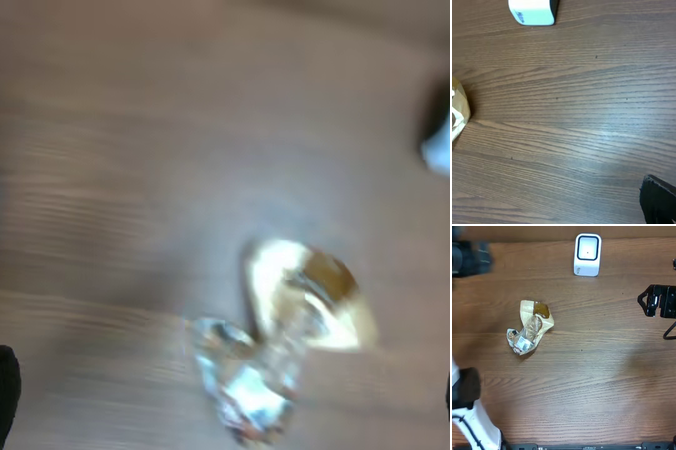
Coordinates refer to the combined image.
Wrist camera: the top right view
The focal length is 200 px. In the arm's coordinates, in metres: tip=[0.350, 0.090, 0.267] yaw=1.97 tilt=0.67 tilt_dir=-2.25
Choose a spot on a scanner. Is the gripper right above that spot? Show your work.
Scanner: pixel (533, 11)
Where the gripper would land: (598, 153)
Offset right in the picture ≈ -0.109 m
Offset up in the picture ≈ 0.274 m
Picture right, in the arm's axes = (cos(yaw), sin(yaw)) = (cos(1.97), sin(1.97)) = (-0.389, 0.921)
Picture up, in the arm's axes = (-sin(yaw), cos(yaw)) = (-0.921, -0.389)
Move = offset right * picture right + offset up * picture up = -0.109 * (-0.389, 0.921) + 0.274 * (-0.921, -0.389) = (-0.210, -0.207) m
New position = tip + move = (0.350, 0.090) + (-0.210, -0.207) = (0.140, -0.117) m
Length of the move = sqrt((-0.210)^2 + (-0.207)^2) = 0.295 m
Lined up (within 0.02 m)? 0.295 >= 0.02, so no
